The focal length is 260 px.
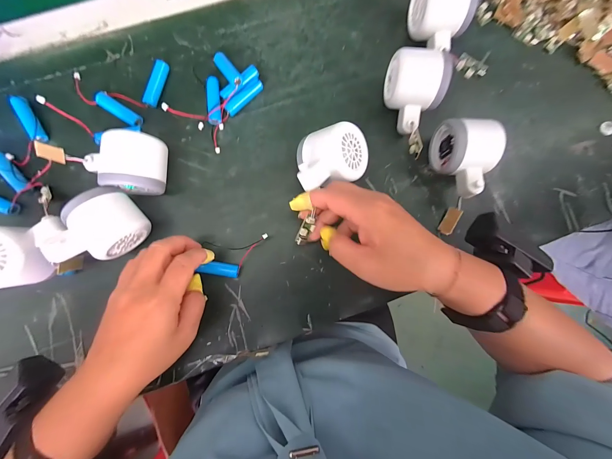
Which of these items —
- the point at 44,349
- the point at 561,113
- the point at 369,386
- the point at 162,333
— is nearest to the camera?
the point at 162,333

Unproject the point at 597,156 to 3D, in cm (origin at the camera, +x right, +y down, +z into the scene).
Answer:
(36.5, -9.1, 33.1)

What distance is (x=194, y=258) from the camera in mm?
249

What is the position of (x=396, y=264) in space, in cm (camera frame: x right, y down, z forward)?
(7.0, 2.7, 20.5)

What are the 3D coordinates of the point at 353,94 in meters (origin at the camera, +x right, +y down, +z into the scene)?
(0.057, -0.165, 0.321)

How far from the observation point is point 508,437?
19.2 cm

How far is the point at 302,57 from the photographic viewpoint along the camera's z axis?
1.057 feet

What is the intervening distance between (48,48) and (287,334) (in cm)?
42.2

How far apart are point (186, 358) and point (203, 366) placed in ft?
0.08

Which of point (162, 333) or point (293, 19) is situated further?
point (293, 19)

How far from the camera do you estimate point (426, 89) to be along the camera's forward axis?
279mm

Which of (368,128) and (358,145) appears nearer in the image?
(358,145)

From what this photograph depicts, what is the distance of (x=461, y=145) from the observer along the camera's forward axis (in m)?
0.27

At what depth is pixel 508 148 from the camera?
0.33m

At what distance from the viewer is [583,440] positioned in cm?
19.0

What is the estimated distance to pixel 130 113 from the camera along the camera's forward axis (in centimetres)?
30.0

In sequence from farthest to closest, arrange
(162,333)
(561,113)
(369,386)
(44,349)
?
(561,113) > (44,349) > (369,386) > (162,333)

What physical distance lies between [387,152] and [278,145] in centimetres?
13.2

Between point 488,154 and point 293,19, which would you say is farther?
point 293,19

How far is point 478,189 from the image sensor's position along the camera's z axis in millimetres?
276

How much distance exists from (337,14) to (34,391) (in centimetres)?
49.1

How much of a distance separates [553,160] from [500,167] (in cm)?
7.1

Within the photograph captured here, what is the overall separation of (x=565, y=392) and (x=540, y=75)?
0.36 metres
